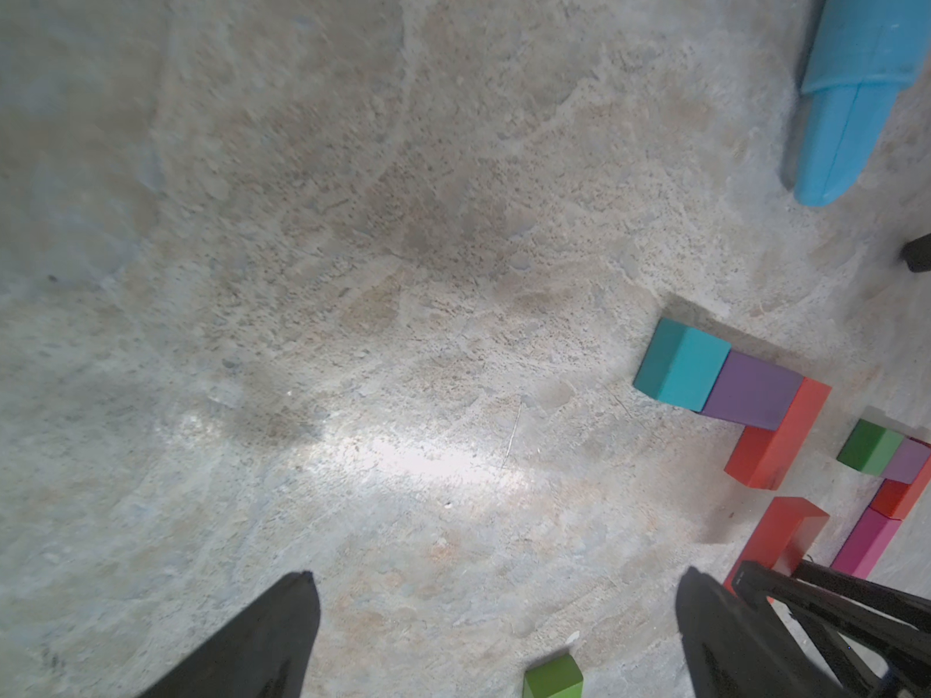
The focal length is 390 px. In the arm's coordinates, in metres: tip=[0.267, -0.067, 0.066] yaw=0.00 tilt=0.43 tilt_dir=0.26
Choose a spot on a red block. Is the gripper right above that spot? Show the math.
Red block: pixel (764, 454)
Going straight down, the gripper lands at: (439, 461)
Error right in the picture ≈ 0.163 m
Error up in the picture ≈ -0.031 m
Picture right, in the arm's axes = (cos(yaw), sin(yaw)) = (cos(0.00), sin(0.00)) = (1.000, 0.000)
Picture up, in the arm's axes = (-sin(yaw), cos(yaw)) = (0.000, 1.000)
Move = error right × picture right + error up × picture up = 0.163 × (1.000, 0.000) + (-0.031) × (0.000, 1.000) = (0.163, -0.031) m
Target = tip + move = (0.267, -0.067) + (0.163, -0.031) = (0.430, -0.098) m
Length of the move = √(0.163² + (-0.031)²) = 0.166 m
Lined up (within 0.02 m)? 0.166 ≥ 0.02, so no
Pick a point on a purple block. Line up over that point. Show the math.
Purple block: pixel (756, 386)
Going straight down, the gripper lands at: (439, 461)
Error right in the picture ≈ 0.141 m
Error up in the picture ≈ 0.009 m
Picture right, in the arm's axes = (cos(yaw), sin(yaw)) = (cos(0.00), sin(0.00)) = (1.000, 0.000)
Picture up, in the arm's axes = (-sin(yaw), cos(yaw)) = (0.000, 1.000)
Move = error right × picture right + error up × picture up = 0.141 × (1.000, 0.000) + 0.009 × (0.000, 1.000) = (0.141, 0.009) m
Target = tip + move = (0.267, -0.067) + (0.141, 0.009) = (0.408, -0.058) m
Length of the move = √(0.141² + 0.009²) = 0.141 m
Lined up already (within 0.02 m)? 0.141 ≥ 0.02, so no
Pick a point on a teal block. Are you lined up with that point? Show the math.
Teal block: pixel (686, 355)
Going straight down, the gripper lands at: (439, 461)
Error right in the picture ≈ 0.095 m
Error up in the picture ≈ 0.029 m
Picture right, in the arm's axes = (cos(yaw), sin(yaw)) = (cos(0.00), sin(0.00)) = (1.000, 0.000)
Picture up, in the arm's axes = (-sin(yaw), cos(yaw)) = (0.000, 1.000)
Move = error right × picture right + error up × picture up = 0.095 × (1.000, 0.000) + 0.029 × (0.000, 1.000) = (0.095, 0.029) m
Target = tip + move = (0.267, -0.067) + (0.095, 0.029) = (0.362, -0.038) m
Length of the move = √(0.095² + 0.029²) = 0.099 m
Lined up (within 0.02 m)? 0.099 ≥ 0.02, so no
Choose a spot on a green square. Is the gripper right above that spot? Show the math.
Green square: pixel (872, 444)
Going straight down, the gripper lands at: (439, 461)
Error right in the picture ≈ 0.272 m
Error up in the picture ≈ -0.052 m, after correcting for the viewing angle (in raw pixels, the point is above the landing spot)
Picture right, in the arm's axes = (cos(yaw), sin(yaw)) = (cos(0.00), sin(0.00)) = (1.000, 0.000)
Picture up, in the arm's axes = (-sin(yaw), cos(yaw)) = (0.000, 1.000)
Move = error right × picture right + error up × picture up = 0.272 × (1.000, 0.000) + (-0.052) × (0.000, 1.000) = (0.272, -0.052) m
Target = tip + move = (0.267, -0.067) + (0.272, -0.052) = (0.539, -0.119) m
Length of the move = √(0.272² + (-0.052)²) = 0.277 m
Lined up (within 0.02 m)? 0.277 ≥ 0.02, so no
